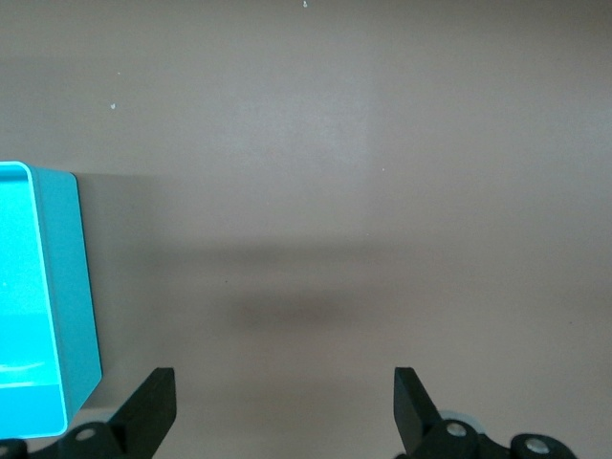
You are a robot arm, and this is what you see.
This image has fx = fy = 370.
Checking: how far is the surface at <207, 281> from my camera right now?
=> 518 mm.
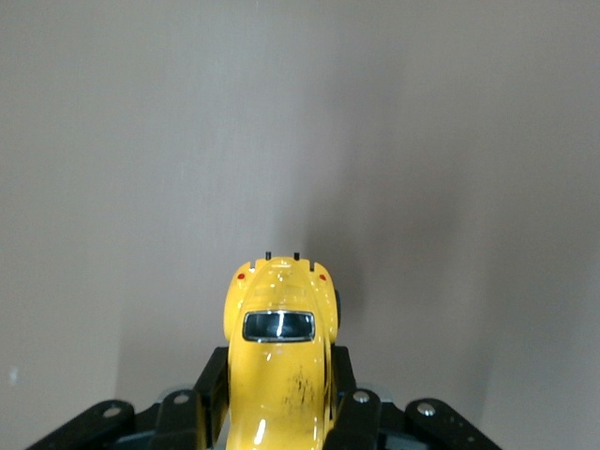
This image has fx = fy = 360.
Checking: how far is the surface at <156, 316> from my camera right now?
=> 305 mm.
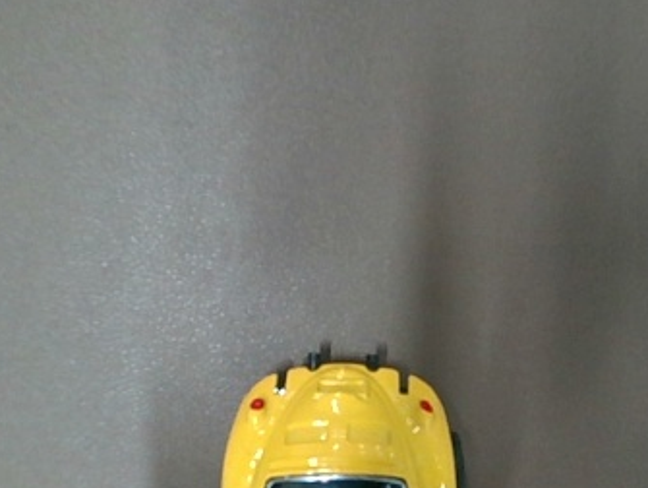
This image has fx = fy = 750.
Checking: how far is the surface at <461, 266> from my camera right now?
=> 146 mm.
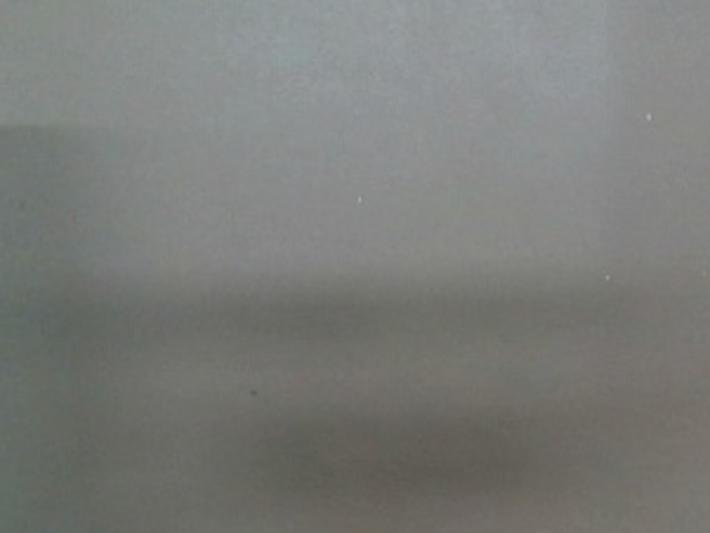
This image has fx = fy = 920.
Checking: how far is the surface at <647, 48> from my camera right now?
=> 473 mm.
